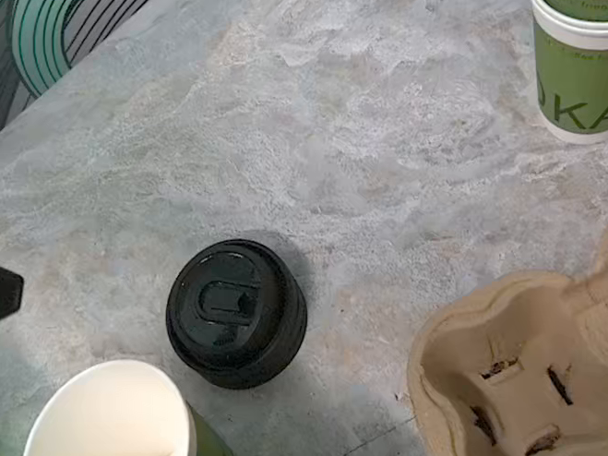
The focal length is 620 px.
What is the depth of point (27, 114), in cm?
58.5
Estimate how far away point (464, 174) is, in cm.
45.5
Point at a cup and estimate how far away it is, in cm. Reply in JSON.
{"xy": [122, 444], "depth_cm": 36.0}
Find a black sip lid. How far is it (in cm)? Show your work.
Position in the image: (239, 313)
Opposite edges: (186, 265), (285, 365)
Size in pixels = √((285 − 186)² + (365 − 265)²) = 141 px
True size ≈ 9.0 cm
Distance from the camera = focal length × true size / size in pixels = 620 × 9.0 / 141 = 39.6 cm
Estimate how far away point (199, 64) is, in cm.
56.5
